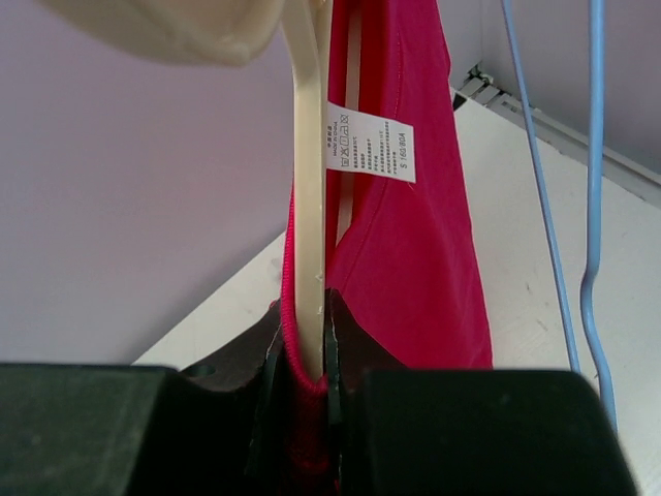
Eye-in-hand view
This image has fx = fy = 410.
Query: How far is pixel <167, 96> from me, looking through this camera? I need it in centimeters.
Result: 39.8 cm.
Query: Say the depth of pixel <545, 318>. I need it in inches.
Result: 17.5 in.
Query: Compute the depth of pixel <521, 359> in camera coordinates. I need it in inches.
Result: 17.2 in.
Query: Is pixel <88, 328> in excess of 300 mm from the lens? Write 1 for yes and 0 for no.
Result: 1
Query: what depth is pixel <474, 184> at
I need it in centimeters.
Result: 54.2 cm.
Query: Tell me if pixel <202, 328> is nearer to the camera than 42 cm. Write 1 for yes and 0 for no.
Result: 0
